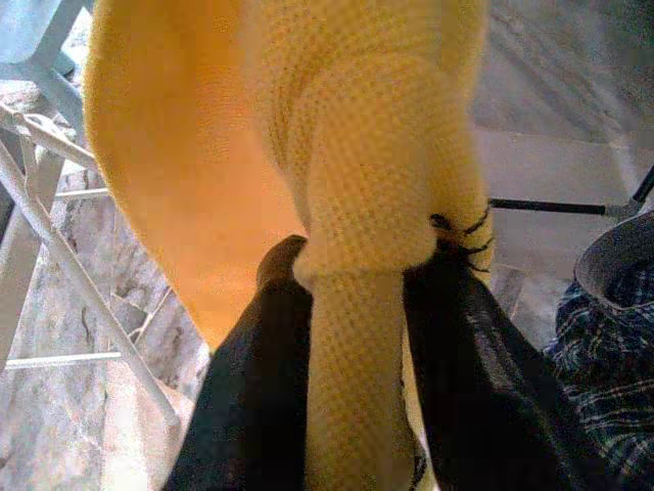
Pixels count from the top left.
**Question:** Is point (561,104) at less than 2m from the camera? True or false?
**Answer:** True.

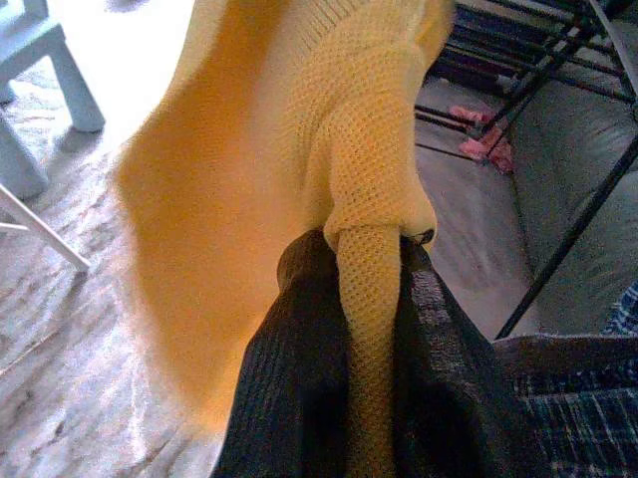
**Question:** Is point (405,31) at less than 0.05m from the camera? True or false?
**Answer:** False.

